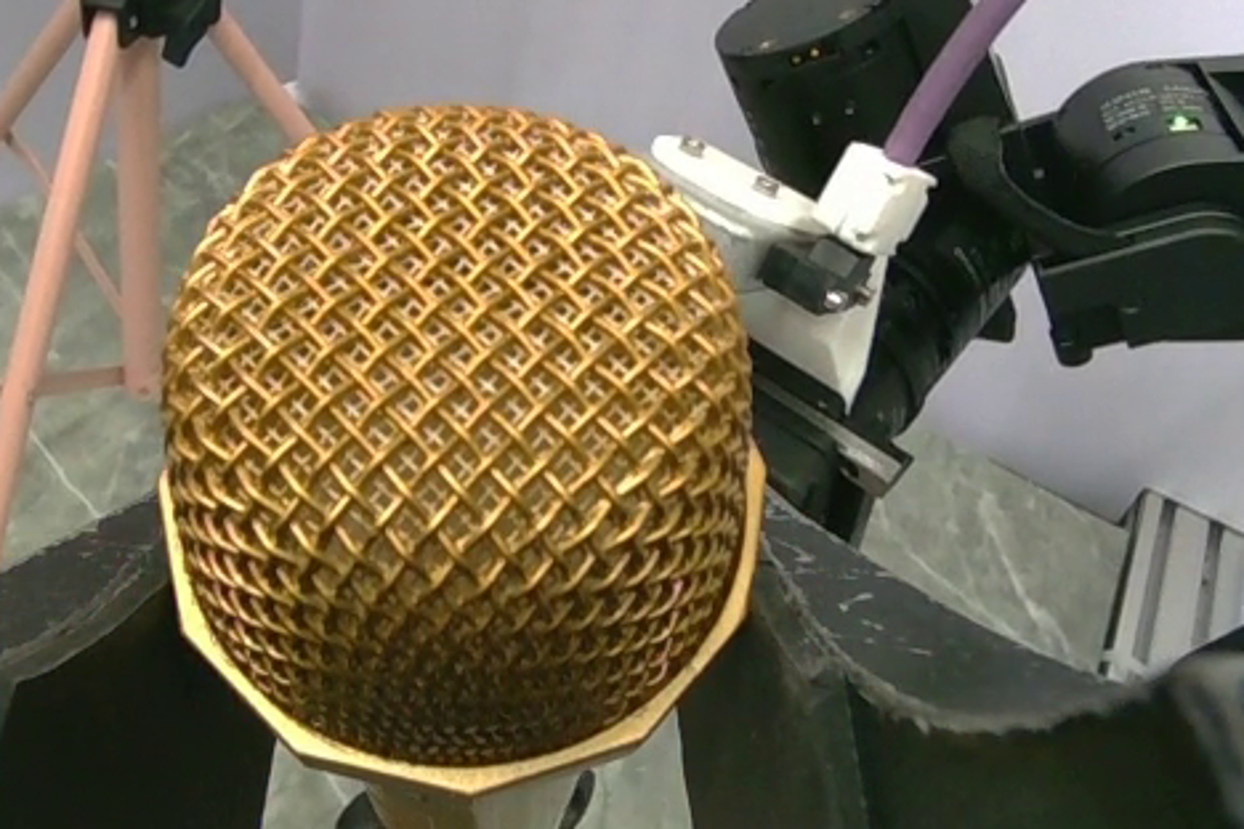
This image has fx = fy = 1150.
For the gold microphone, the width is 49 mm.
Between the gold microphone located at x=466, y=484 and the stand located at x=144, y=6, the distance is 419 mm.
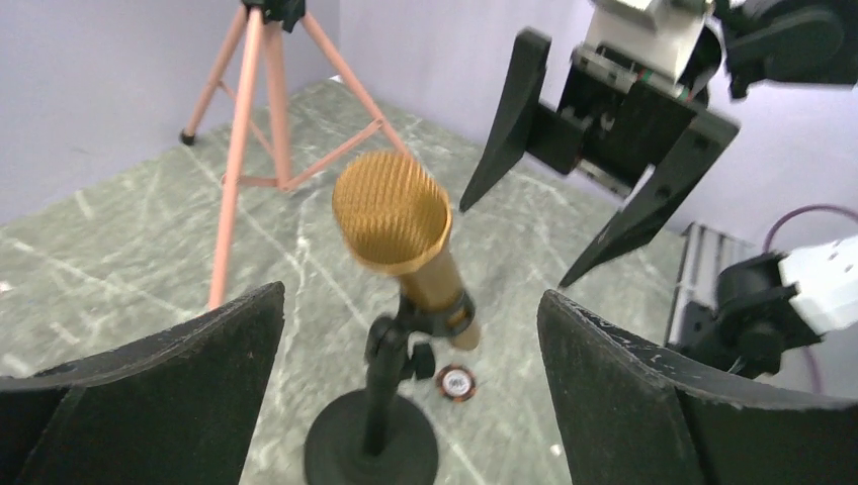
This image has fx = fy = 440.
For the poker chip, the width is 40 mm.
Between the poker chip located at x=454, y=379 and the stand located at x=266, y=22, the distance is 379 mm.
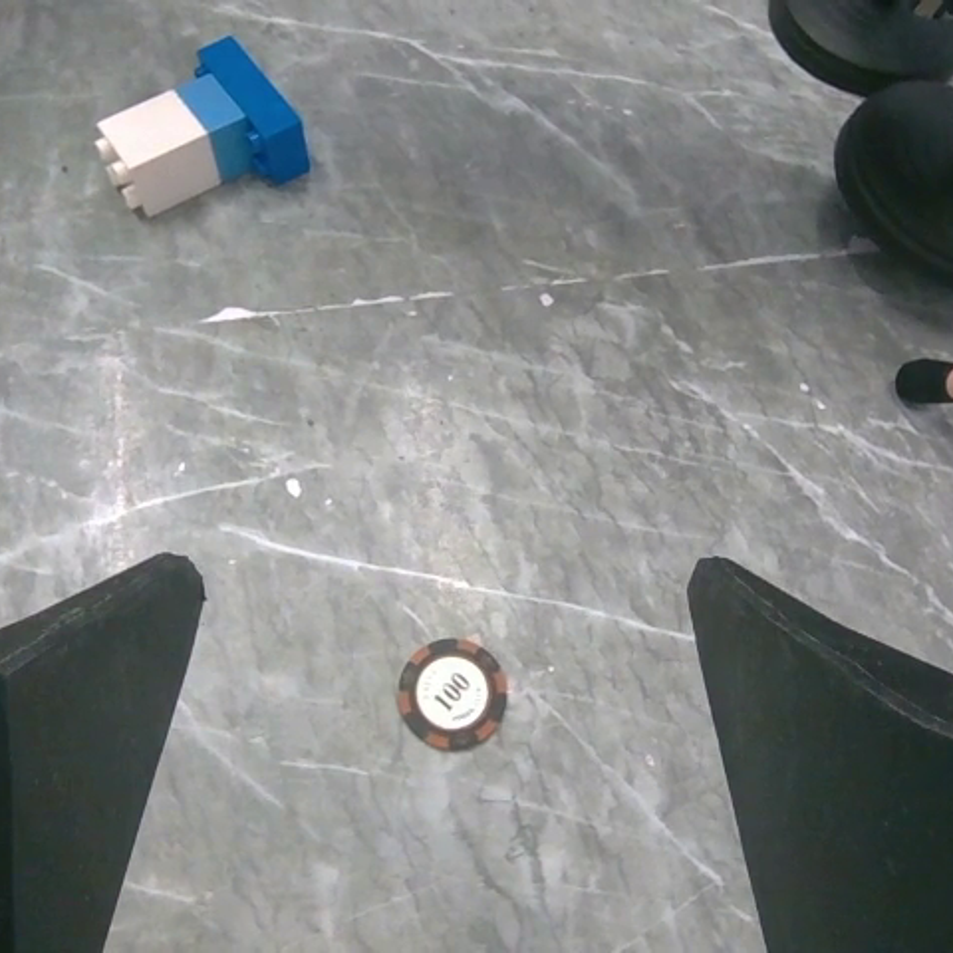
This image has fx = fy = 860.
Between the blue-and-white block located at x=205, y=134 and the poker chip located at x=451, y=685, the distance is 260 mm.
